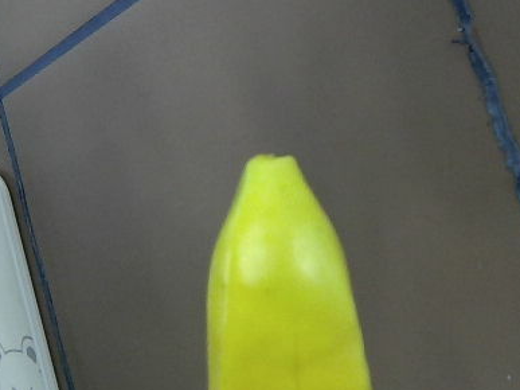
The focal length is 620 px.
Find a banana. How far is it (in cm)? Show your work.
Location: (289, 385)
Opposite edges: (207, 305), (353, 303)
Apparent size = √((353 − 207)² + (305 − 303)²) = 146 px
Physical size ≈ 3.2 cm
Distance from the camera = focal length × physical size / apparent size = 620 × 3.2 / 146 = 13.6 cm
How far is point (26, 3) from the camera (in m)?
0.497
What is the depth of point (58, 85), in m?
0.480
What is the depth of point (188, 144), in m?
0.390
